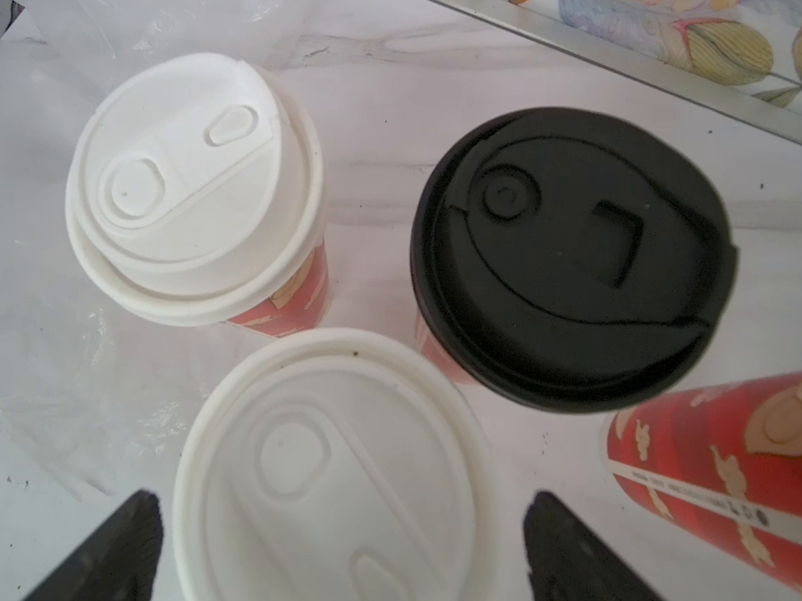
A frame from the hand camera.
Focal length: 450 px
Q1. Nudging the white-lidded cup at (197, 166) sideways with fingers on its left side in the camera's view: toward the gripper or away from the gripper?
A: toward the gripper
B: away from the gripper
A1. A

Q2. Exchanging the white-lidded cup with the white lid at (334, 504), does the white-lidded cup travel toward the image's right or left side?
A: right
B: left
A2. A

